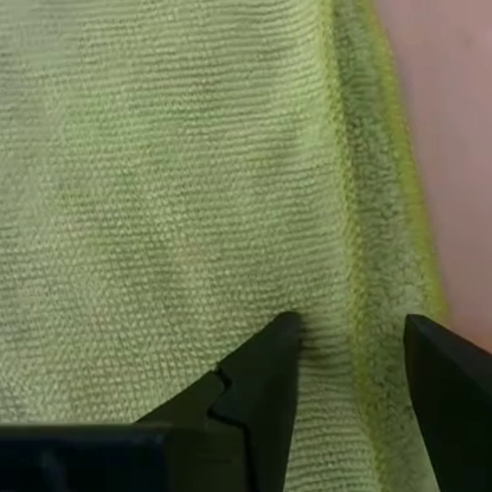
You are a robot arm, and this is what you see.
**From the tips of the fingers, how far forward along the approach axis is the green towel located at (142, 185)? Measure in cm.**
Roughly 1.1 centimetres.

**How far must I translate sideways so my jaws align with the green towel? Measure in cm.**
5.1 centimetres to the left to line up with the green towel.

